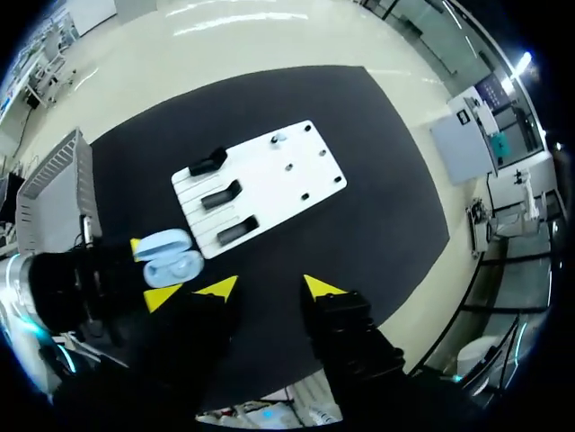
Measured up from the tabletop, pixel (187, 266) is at 168 mm.
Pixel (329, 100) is 0 mm above the tabletop.
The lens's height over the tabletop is 314 mm.
